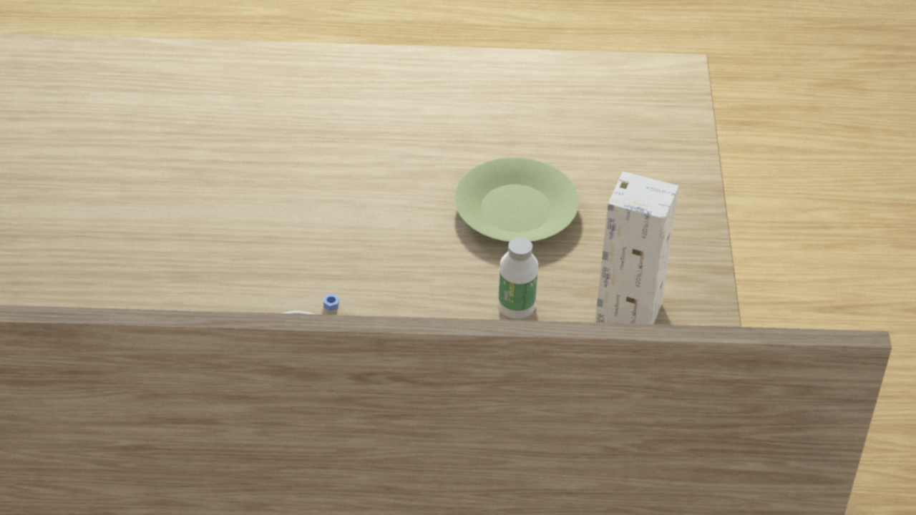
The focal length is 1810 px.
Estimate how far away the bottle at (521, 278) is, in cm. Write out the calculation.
True size ≈ 4.7 cm
Opposite edges: (500, 277), (537, 279)
Size in the image = sqrt((537 - 500)^2 + (279 - 277)^2) = 37 px
Distance from the camera = focal length * true size / size in the image = 1810 * 4.7 / 37 = 229.9 cm
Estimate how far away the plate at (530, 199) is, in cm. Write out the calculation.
True size ≈ 17.0 cm
Opposite edges: (454, 199), (578, 199)
Size in the image = 578 - 454 = 124 px
Distance from the camera = focal length * true size / size in the image = 1810 * 17.0 / 124 = 248.1 cm
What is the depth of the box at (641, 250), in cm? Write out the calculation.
True size ≈ 8.3 cm
Opposite edges: (603, 245), (668, 255)
Size in the image = sqrt((668 - 603)^2 + (255 - 245)^2) = 66 px
Distance from the camera = focal length * true size / size in the image = 1810 * 8.3 / 66 = 227.6 cm
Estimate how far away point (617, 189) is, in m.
2.23
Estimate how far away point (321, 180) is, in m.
2.54
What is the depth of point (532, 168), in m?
2.54
